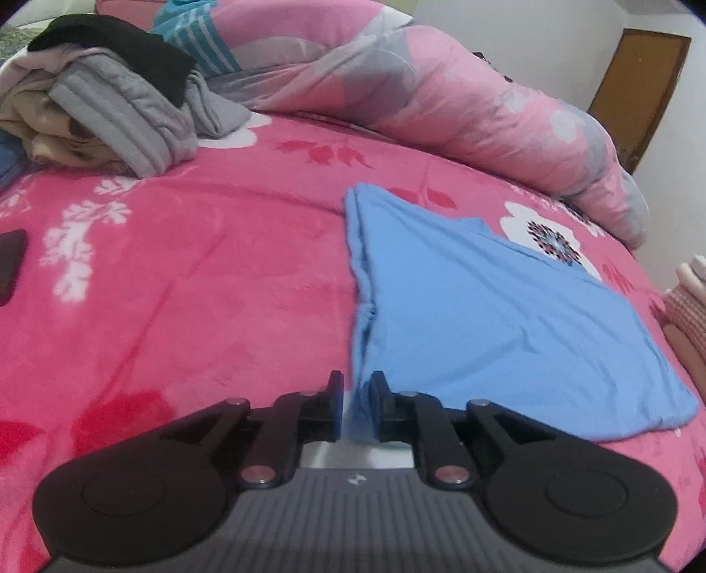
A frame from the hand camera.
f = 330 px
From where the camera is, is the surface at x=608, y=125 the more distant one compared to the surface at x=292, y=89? yes
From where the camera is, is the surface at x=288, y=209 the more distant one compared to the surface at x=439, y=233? no
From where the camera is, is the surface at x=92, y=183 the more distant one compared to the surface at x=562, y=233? no
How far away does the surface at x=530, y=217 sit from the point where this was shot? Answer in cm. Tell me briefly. The surface at x=530, y=217 appears at a camera distance of 52.2 cm.
